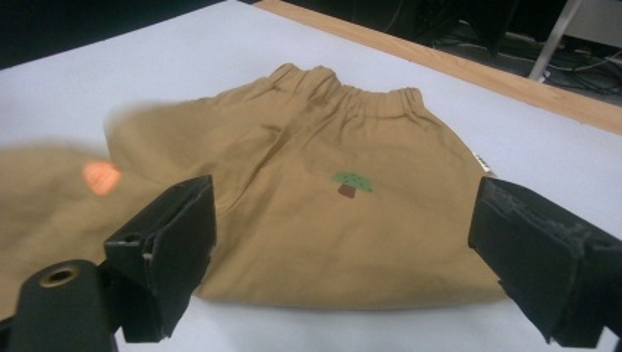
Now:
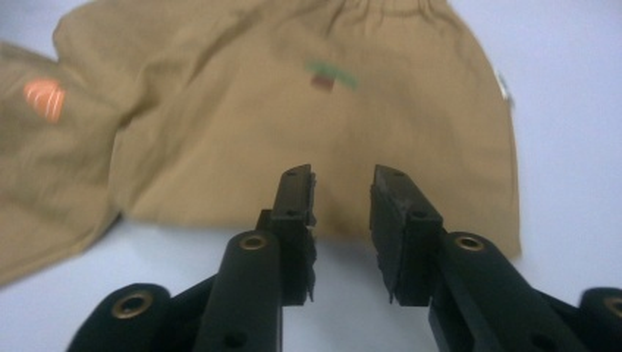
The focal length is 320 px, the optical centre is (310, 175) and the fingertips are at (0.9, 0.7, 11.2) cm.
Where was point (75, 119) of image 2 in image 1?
[123, 194]
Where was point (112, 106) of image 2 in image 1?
[158, 183]
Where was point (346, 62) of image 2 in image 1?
[359, 164]
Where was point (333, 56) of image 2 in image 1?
[349, 162]
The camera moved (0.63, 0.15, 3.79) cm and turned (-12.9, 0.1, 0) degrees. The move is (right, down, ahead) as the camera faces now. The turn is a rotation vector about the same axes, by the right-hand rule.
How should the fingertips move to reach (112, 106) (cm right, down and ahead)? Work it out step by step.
Same point in image 1: (158, 183)
Lens distortion: small
Corrected for the turn = (158, 183) rotated by (12.9, -0.1, 0) degrees = (154, 110)
Parallax in x = 154 - 112 = 42 px
Pixels from centre = 154 - 310 = -156 px
Depth = (focal length * move right - pixels from centre * move ahead) / parallax = (320 * 0.63 - (-156) * 3.79) / 42 = (201.6 - (-591.24)) / 42 = 792.84 / 42 = 18.9 cm
Right of the camera = (x - centre x) * depth / focal length = (112 - 310) * 18.9 / 320 = -11.7 cm
Down from the camera = (y - centre y) * depth / focal length = (106 - 175) * 18.9 / 320 = -4.1 cm
From the fingertips = (right, down, depth) - fingertips = (-11.7, -4.1, 18.9) - (0.9, 0.7, 11.2) = (-12.6, -4.8, 7.7) cm
Between the fingers? no
